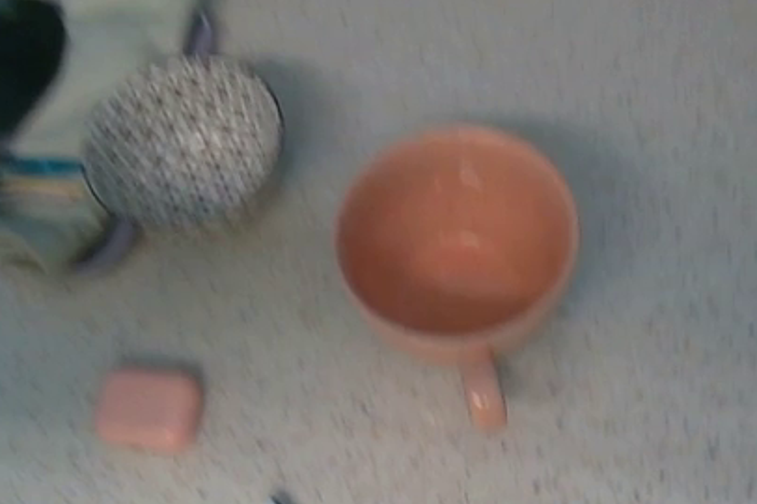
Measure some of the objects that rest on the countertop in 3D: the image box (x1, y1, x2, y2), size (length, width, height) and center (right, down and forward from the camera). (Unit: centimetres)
pink mug: [336, 125, 580, 431]; [13.4, 11.3, 8.0]; [3.6, 1.5, 37.8] cm

